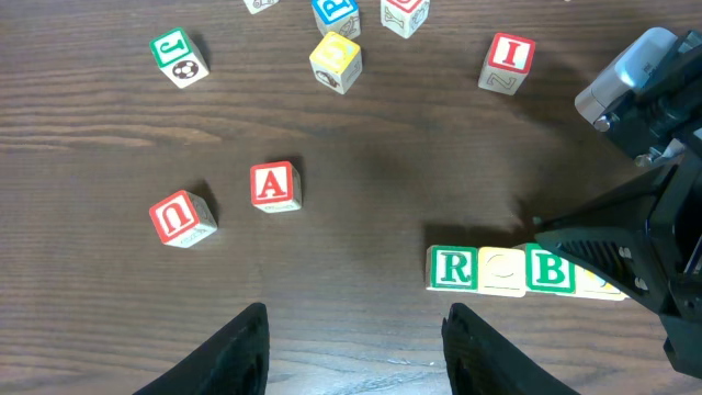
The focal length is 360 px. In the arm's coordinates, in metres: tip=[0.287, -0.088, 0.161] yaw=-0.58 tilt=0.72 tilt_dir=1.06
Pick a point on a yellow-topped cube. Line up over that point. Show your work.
Yellow-topped cube: at (335, 58)
Going straight down, the gripper lands at: (365, 303)
Offset right in the picture ≈ -0.024 m
Offset up in the picture ≈ 0.182 m
Picture right, in the arm's axes = (cos(yaw), sin(yaw)) = (cos(-0.58), sin(-0.58)) = (0.836, -0.548)
Picture up, in the arm's axes = (-sin(yaw), cos(yaw)) = (0.548, 0.836)
Move = offset right × picture right + offset up × picture up = -0.024 × (0.836, -0.548) + 0.182 × (0.548, 0.836) = (0.080, 0.165) m
Goal = tip + move = (0.287, -0.088) + (0.080, 0.165) = (0.367, 0.077) m
Distance to move = √(0.080² + 0.165²) = 0.183 m
Already lined up (within 0.02 m)? 0.183 ≥ 0.02, so no
